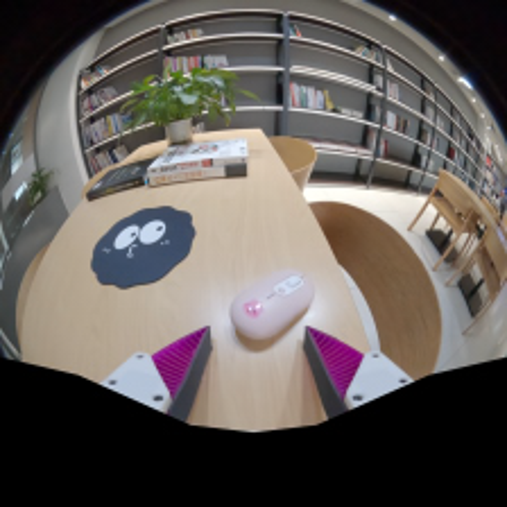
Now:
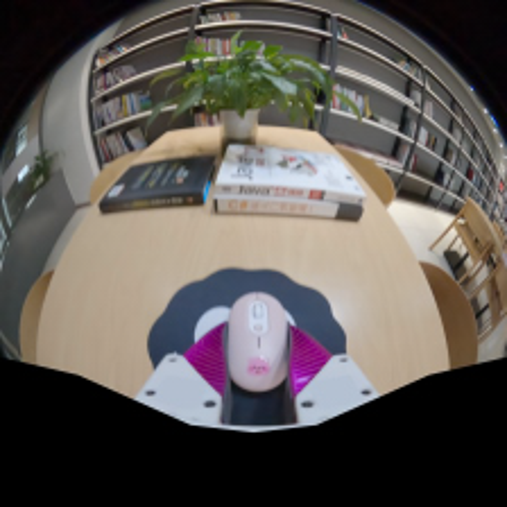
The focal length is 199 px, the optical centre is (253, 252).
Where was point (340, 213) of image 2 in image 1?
[229, 172]
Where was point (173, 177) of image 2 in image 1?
[130, 172]
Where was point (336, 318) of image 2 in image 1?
[193, 224]
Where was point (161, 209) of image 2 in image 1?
[121, 191]
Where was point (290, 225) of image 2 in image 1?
[191, 185]
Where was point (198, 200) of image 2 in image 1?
[141, 181]
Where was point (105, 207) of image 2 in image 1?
[89, 195]
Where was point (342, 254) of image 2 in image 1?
[219, 194]
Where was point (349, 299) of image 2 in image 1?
[210, 215]
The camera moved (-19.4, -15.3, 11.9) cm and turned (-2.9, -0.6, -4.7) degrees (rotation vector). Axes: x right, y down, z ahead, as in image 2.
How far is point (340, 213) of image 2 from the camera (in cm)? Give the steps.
Same point in image 1: (229, 172)
Lens distortion: too large to triangulate
Depth ≈ 32.6 cm
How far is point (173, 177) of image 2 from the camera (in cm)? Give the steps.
Same point in image 1: (130, 172)
Lens distortion: too large to triangulate
Depth ≈ 36.6 cm
